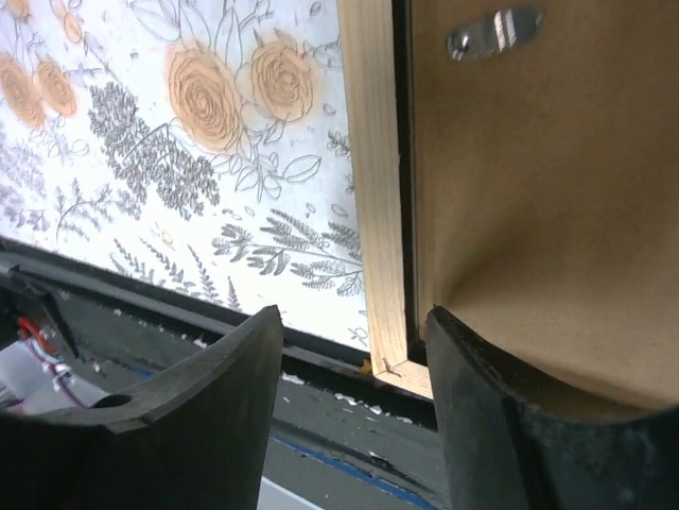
The Euclidean distance from the gripper fingertips to the metal clip at 495,32 is 3.5 inches.
For the fingers to line up with the brown backing at 608,138, the hand should shift 2.3 inches right.
Along the camera's viewing axis, the brown backing at 608,138 is 4.0 inches out.
